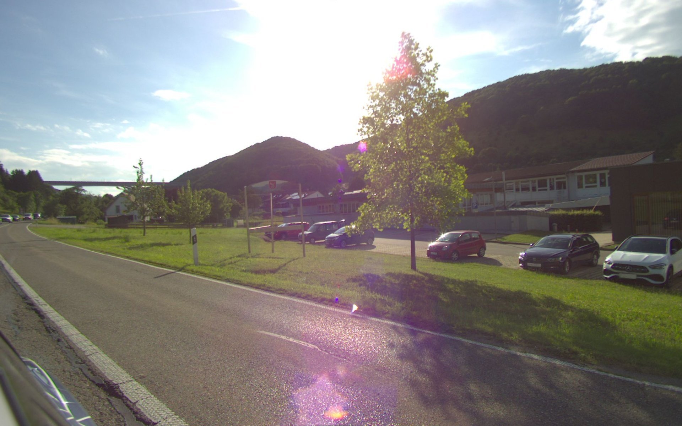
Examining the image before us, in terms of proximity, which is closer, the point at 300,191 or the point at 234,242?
the point at 300,191

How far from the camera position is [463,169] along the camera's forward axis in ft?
39.3

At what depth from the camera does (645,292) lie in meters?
10.5

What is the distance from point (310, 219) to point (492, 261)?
39512 millimetres

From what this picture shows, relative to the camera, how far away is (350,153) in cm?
1244

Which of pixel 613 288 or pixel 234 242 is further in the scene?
pixel 234 242

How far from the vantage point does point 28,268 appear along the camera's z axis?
33.4 ft

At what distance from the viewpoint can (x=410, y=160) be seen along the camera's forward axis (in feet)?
40.2

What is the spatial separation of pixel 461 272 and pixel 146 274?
10319 millimetres

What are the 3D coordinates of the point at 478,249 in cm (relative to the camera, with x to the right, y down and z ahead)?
(797, 205, 1972)

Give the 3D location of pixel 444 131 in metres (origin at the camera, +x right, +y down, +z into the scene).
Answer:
(3.35, -2.42, 10.90)

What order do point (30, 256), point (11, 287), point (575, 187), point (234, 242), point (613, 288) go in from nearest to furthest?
point (11, 287) → point (613, 288) → point (30, 256) → point (234, 242) → point (575, 187)

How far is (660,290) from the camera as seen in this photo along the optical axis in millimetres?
11042

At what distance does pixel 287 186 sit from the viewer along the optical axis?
17006mm

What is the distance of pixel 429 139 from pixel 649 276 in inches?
335

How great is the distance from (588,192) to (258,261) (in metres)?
43.9

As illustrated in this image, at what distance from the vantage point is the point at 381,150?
1188cm

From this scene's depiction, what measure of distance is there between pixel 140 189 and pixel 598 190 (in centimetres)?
4951

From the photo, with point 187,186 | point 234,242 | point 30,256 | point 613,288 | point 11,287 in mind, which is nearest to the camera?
point 11,287

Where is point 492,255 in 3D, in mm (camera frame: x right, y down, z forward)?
(9138, 2470, 20604)

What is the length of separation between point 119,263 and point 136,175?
2540 cm

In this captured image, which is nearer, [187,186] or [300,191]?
[300,191]

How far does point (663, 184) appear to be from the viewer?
840 inches
